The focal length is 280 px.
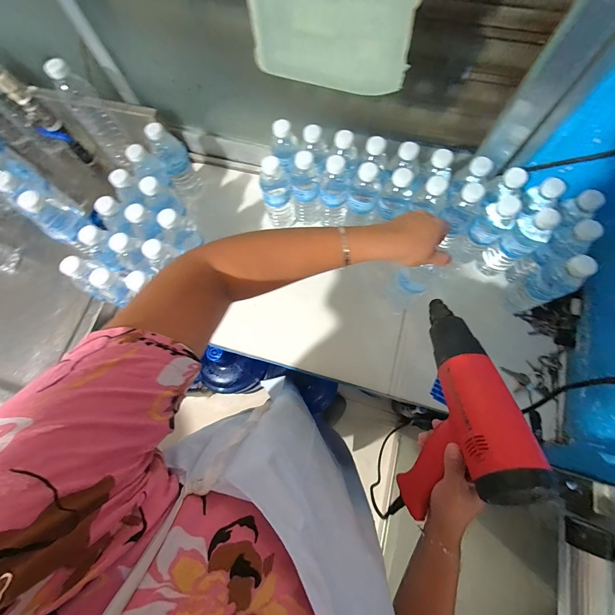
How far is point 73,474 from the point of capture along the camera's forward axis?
0.141 meters

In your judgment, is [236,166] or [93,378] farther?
[236,166]

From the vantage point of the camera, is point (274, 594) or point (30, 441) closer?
point (30, 441)

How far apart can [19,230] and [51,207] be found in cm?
22.8

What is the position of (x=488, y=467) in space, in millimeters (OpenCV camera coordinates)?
(178, 158, 281)

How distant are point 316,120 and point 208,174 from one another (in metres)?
0.302

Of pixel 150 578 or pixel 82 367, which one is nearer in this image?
pixel 150 578

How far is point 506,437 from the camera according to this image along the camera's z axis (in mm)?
288

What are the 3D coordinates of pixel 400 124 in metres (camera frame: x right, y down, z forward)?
(0.176, -0.346, 0.539)

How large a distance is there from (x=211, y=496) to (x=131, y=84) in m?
0.742

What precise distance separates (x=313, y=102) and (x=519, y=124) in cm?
34.6

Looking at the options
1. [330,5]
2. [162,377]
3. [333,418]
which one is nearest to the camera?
[162,377]

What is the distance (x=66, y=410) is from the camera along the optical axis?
0.513ft

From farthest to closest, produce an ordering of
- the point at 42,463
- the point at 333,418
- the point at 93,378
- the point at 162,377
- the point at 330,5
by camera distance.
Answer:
the point at 333,418, the point at 330,5, the point at 162,377, the point at 93,378, the point at 42,463

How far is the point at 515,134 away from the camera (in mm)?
452

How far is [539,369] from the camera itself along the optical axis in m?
0.528

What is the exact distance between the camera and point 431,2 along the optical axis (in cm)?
49.8

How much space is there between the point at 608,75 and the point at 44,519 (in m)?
0.654

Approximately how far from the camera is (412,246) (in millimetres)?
361

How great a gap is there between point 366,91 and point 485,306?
45.4 cm

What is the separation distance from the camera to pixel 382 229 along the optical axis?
1.149 ft

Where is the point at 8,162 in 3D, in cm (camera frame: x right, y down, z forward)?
(-54.3, -26.3, 51.7)

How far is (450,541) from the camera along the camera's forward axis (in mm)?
334
